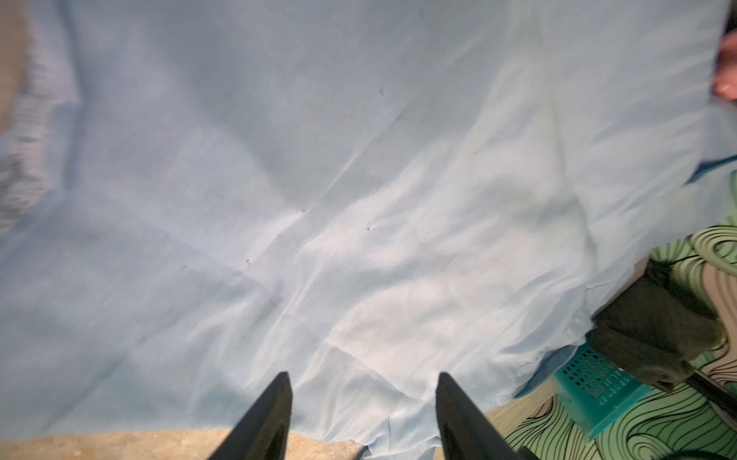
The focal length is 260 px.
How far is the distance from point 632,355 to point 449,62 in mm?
593

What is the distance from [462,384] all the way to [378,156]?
365mm

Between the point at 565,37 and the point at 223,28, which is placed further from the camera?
the point at 565,37

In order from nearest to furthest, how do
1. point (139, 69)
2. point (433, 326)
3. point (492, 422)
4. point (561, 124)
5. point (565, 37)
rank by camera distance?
point (139, 69) → point (565, 37) → point (561, 124) → point (433, 326) → point (492, 422)

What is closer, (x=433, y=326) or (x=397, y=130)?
(x=397, y=130)

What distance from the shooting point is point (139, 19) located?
0.285 feet

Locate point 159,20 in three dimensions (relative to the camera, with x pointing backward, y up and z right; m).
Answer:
(-0.089, 0.069, -0.070)

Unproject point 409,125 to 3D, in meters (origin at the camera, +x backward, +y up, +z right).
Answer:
(-0.146, 0.058, 0.026)

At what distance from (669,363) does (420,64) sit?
638 mm

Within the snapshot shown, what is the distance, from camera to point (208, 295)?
14.5cm

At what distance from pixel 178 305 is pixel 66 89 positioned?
98mm

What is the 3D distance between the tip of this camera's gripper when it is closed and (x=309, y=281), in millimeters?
86

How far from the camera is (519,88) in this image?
16.4 centimetres

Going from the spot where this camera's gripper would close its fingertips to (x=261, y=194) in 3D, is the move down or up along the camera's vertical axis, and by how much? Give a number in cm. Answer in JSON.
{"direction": "up", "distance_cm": 7.1}

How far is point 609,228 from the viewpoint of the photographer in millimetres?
324

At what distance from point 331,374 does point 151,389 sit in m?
0.128

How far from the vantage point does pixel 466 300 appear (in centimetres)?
26.4

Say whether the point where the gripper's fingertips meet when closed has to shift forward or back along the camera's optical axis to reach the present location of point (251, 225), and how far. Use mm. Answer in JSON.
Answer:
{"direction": "forward", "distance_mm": 42}

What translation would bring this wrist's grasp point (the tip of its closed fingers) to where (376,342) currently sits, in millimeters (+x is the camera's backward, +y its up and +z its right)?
(-141, -40, 13)

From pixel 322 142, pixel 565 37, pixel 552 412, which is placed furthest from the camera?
pixel 552 412

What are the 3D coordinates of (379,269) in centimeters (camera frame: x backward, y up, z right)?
(-19.0, -2.3, 1.1)

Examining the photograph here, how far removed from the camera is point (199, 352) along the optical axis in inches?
6.36

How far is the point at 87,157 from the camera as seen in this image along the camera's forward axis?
9.8cm

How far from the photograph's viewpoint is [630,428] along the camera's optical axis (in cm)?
68.1

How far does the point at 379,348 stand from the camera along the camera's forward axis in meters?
0.241

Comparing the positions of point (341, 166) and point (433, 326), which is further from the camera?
point (433, 326)

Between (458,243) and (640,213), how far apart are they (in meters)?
0.320
